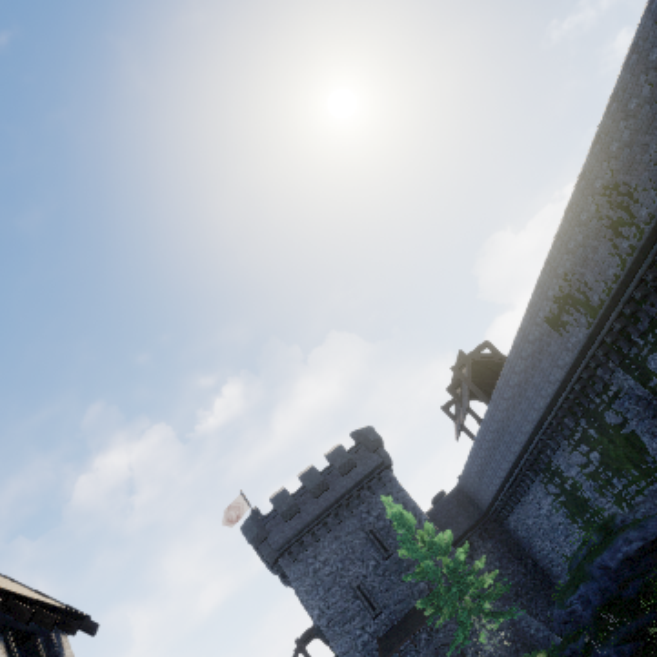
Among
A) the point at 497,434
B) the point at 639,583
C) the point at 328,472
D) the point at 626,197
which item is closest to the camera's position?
the point at 626,197

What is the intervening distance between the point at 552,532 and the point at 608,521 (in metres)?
13.7

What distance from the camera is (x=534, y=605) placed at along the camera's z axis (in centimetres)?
4342

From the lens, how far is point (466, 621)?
32.9m

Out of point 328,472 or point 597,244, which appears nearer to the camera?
point 597,244

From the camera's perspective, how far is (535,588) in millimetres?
43880

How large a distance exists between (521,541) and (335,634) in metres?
14.0

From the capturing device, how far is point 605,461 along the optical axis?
28535mm

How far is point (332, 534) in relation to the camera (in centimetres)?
4303

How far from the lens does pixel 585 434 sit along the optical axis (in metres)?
28.5

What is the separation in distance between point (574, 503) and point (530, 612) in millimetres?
13385

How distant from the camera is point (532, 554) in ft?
143

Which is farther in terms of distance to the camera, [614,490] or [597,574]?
[614,490]

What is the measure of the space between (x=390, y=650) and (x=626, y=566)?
19.7 metres

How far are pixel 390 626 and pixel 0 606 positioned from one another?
32.6 metres

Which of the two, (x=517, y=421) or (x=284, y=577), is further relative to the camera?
(x=284, y=577)

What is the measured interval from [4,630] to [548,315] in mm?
20361

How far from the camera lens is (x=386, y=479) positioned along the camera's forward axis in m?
44.7

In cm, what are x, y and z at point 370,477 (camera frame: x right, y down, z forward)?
(268, 1008, 4435)

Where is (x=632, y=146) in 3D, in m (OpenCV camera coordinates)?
(8.24, -5.15, 16.11)

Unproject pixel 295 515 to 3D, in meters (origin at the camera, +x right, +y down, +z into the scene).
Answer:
(-2.59, 12.49, 43.21)

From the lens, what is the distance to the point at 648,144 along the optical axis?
15696 mm

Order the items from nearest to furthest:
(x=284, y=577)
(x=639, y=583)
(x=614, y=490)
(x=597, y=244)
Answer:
(x=597, y=244) → (x=639, y=583) → (x=614, y=490) → (x=284, y=577)
